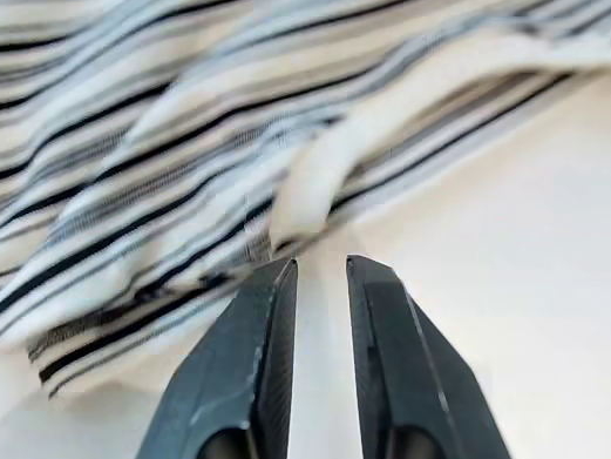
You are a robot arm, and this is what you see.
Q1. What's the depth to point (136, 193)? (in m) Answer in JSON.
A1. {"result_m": 0.106}

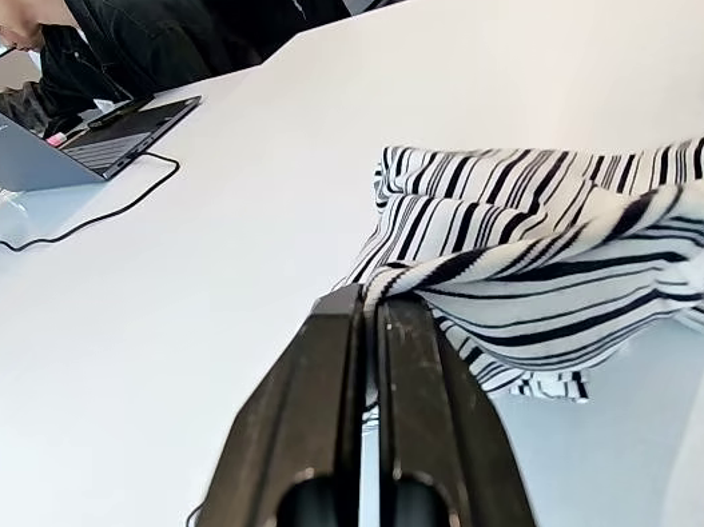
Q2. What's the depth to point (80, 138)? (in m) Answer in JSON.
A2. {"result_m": 0.897}

